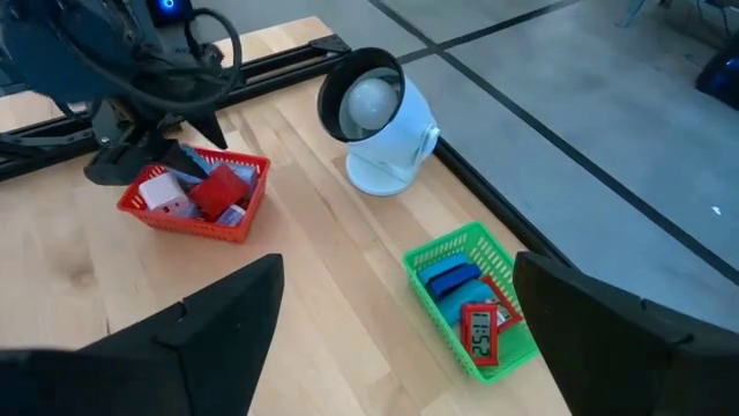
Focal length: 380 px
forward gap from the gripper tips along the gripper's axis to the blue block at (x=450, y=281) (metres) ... 0.273
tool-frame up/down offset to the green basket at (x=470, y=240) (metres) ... 0.146 down
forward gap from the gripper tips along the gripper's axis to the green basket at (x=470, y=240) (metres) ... 0.319
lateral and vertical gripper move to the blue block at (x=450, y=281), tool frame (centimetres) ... 8.3 right; 17.5 down
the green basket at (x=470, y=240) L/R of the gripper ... right
